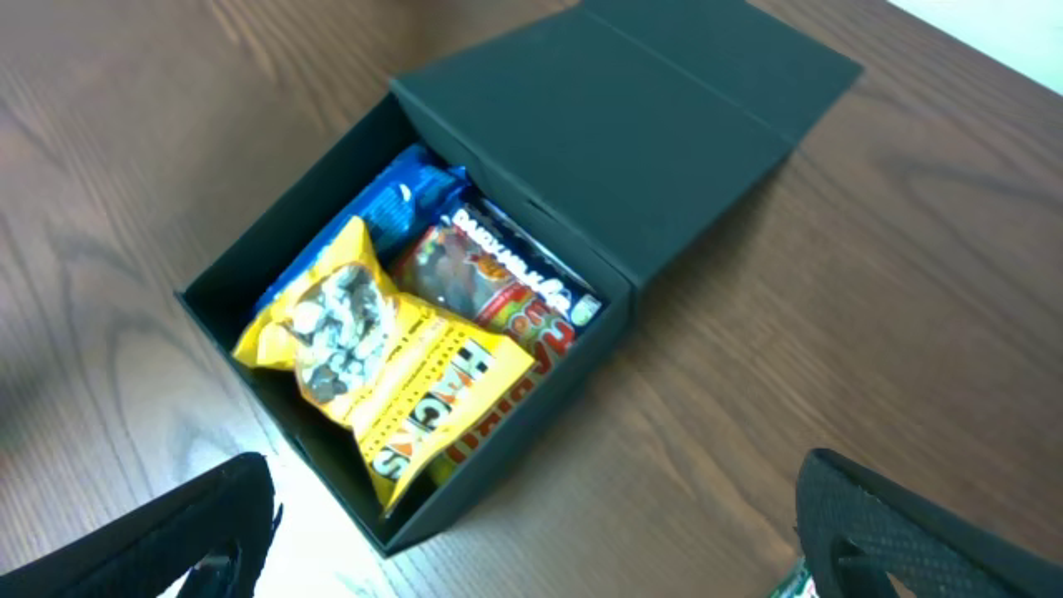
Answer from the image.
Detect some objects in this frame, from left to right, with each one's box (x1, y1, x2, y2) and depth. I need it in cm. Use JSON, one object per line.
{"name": "black box", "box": [179, 0, 859, 555], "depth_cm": 33.6}
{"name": "yellow snack bag", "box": [233, 218, 533, 513], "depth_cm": 29.9}
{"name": "blue snack package", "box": [254, 143, 472, 312], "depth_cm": 34.5}
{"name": "red snack package", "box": [390, 224, 576, 483], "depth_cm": 34.9}

